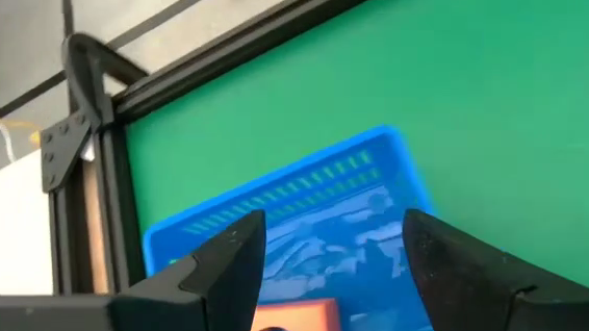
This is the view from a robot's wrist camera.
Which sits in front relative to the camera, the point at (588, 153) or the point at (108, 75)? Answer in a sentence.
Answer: For the point at (588, 153) versus the point at (108, 75), closer to the camera is the point at (588, 153).
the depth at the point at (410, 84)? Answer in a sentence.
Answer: Looking through the camera, the point at (410, 84) is about 21.9 cm away.
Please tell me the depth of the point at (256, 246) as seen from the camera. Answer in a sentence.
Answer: In this image, the depth of the point at (256, 246) is roughly 8.9 cm.
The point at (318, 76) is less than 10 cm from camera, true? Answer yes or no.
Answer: no
